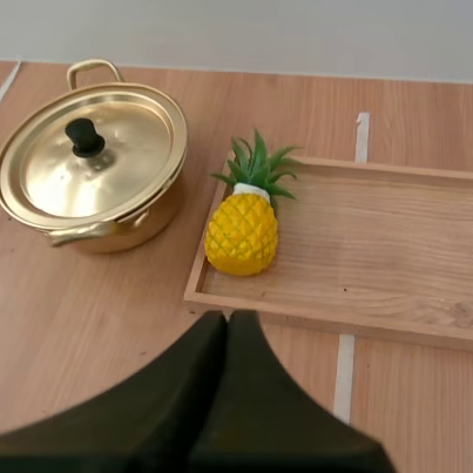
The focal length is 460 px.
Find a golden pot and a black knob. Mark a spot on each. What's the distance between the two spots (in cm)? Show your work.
Golden pot: at (93, 170), depth ~ 38.0 cm
Black knob: at (82, 135), depth ~ 37.4 cm
Gap in the image plane ~ 2.9 cm
Depth gap = 38.0 - 37.4 = 0.6 cm
Total distance = sqrt(gap in the image plane**2 + depth gap**2) = sqrt(2.9**2 + 0.6**2) = 3.0 cm
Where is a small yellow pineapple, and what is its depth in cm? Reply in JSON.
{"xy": [244, 229], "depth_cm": 34.8}
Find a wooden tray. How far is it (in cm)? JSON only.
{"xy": [407, 251], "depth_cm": 39.2}
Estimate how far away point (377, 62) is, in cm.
51.6
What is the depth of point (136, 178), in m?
0.375
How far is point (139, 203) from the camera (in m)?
0.358
